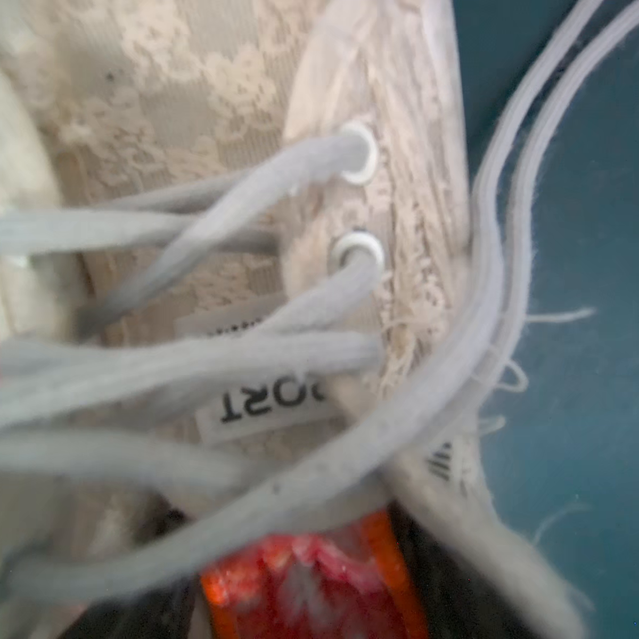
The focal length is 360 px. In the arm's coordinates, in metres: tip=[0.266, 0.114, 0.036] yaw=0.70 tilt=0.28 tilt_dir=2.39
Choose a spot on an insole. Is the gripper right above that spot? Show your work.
Insole: at (306, 586)
Going straight down, the gripper lands at: (299, 518)
Offset right in the image ≈ 0.002 m
Offset up in the image ≈ -0.002 m
Image right, in the arm's axes = (cos(yaw), sin(yaw)) = (cos(0.70), sin(0.70)) = (0.765, 0.644)
Image up, in the arm's axes = (-sin(yaw), cos(yaw)) = (-0.644, 0.765)
Move = offset right * image right + offset up * image up = 0.002 * (0.765, 0.644) + (-0.002) * (-0.644, 0.765) = (0.003, 0.000) m
Goal = tip + move = (0.266, 0.114) + (0.003, 0.000) = (0.269, 0.114) m
Length of the move = sqrt(0.003^2 + 0.000^2) = 0.003 m
Lined up (within 0.02 m)? 0.003 < 0.02, so yes
